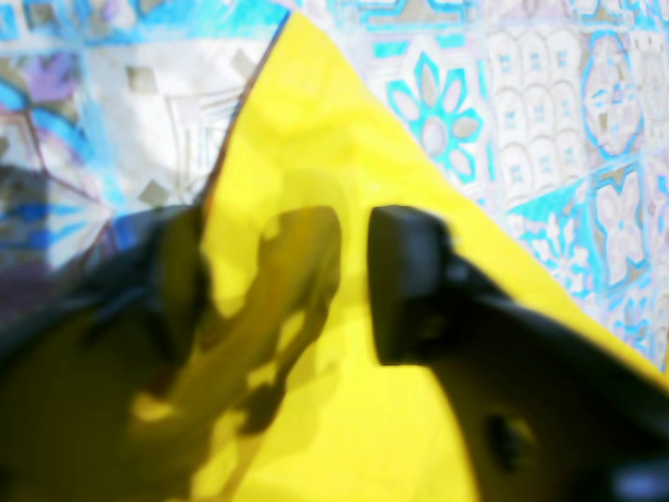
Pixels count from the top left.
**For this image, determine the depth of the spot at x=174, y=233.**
approx. 3.5 inches

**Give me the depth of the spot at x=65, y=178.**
approx. 3.7 inches

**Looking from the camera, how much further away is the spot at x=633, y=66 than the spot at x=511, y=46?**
approx. 3.3 inches

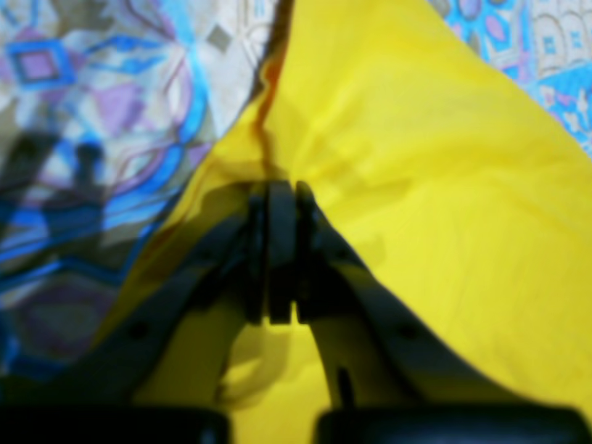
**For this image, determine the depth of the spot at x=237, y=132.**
approx. 4.4 inches

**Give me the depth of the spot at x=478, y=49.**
approx. 6.4 inches

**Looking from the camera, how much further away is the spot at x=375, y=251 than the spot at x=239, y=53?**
approx. 1.3 inches

